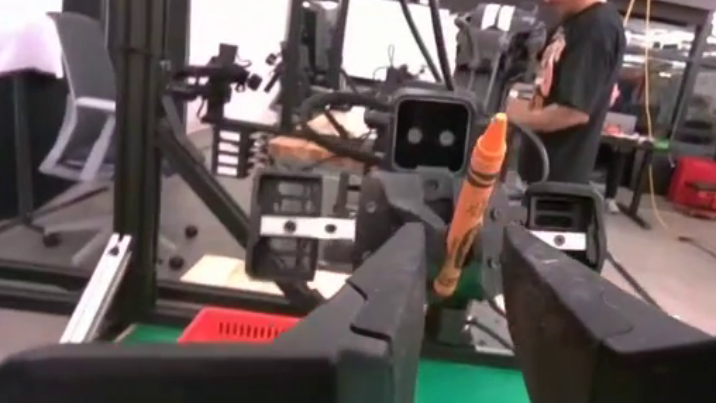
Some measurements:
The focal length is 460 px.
tcp to the orange crayon at 489,152 along the approach axis, how far
0.030 m

up or down in the cam view to aim at the orange crayon at 489,152
Up

What's the sideways correction so the jaws line up with the orange crayon at 489,152?
0.007 m to the right

